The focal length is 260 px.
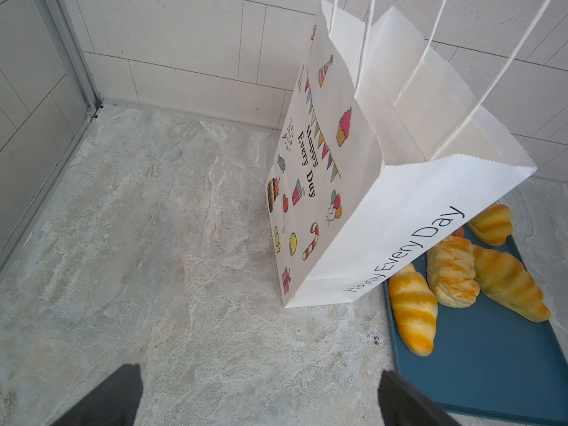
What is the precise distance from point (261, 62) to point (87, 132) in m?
0.348

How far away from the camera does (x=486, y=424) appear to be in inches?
13.86

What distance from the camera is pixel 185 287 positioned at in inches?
13.99

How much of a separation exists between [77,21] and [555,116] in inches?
36.51

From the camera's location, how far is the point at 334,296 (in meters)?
0.356

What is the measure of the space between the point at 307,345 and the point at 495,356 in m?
0.288

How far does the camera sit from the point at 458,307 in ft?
1.407

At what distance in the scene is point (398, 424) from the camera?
79 mm

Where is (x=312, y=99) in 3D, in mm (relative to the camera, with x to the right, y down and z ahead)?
(27, -108, 279)

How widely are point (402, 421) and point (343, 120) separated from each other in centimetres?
18.7

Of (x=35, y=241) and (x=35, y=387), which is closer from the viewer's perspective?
(x=35, y=387)

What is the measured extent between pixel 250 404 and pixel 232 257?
184 mm

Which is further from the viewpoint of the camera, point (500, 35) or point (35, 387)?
point (500, 35)

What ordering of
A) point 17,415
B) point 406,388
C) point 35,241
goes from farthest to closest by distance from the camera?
1. point 35,241
2. point 17,415
3. point 406,388

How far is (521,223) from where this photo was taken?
0.583 metres

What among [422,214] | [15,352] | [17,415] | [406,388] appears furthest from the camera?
[15,352]

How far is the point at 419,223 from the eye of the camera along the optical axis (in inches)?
8.61

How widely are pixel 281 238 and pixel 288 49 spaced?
0.327 m

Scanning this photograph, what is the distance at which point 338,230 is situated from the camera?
0.717 ft

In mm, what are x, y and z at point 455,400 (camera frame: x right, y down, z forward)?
(229, 236, 358)

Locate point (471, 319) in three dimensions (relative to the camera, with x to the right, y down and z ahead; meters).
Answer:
(0.294, 0.159, 0.431)

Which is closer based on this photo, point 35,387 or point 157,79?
point 35,387

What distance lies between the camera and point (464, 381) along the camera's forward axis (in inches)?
14.78
